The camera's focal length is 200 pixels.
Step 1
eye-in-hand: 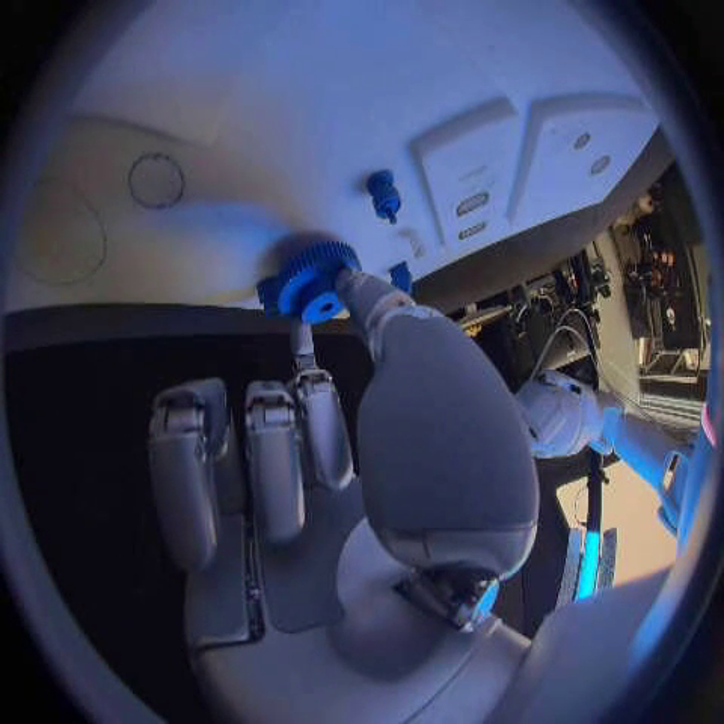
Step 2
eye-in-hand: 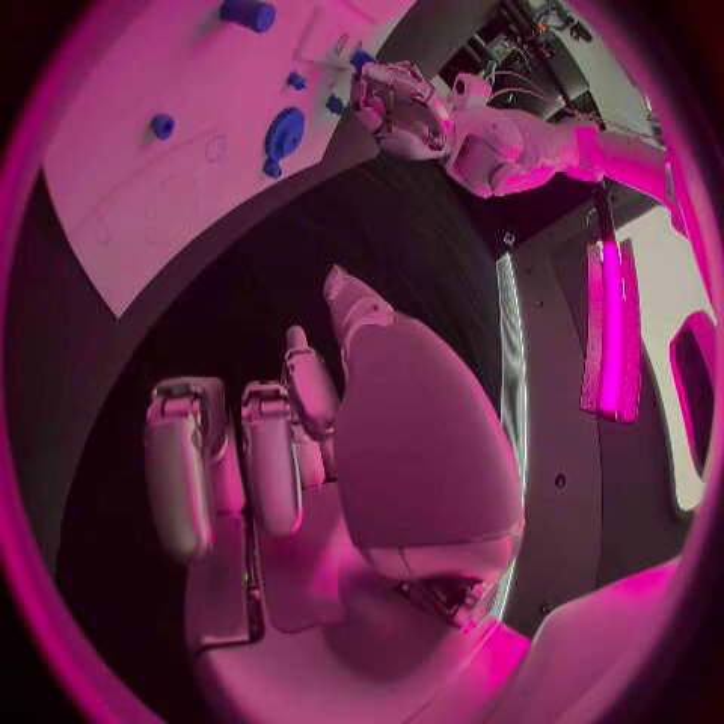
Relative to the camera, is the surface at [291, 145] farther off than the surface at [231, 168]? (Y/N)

Y

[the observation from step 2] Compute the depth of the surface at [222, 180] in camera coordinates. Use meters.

0.161 m

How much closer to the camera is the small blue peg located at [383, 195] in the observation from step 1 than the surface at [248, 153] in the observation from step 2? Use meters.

0.080 m

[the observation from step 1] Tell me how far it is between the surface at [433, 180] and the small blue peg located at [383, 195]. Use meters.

0.031 m

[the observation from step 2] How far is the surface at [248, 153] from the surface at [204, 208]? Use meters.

0.071 m

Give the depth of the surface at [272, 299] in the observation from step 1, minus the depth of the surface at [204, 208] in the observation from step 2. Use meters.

-0.028 m

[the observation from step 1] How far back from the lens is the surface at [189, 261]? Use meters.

0.087 m

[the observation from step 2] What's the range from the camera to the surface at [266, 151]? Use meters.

0.185 m

